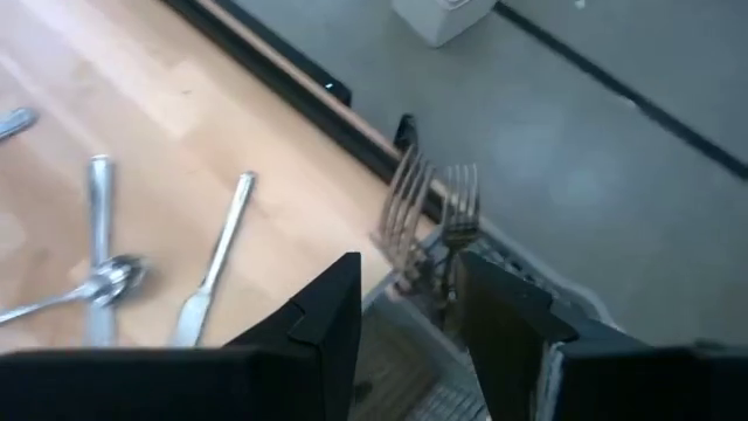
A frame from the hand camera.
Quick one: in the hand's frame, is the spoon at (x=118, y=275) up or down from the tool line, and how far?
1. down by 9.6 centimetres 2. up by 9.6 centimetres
1
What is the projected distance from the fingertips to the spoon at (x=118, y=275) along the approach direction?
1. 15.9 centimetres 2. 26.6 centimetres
1
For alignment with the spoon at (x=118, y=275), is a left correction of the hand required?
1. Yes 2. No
1
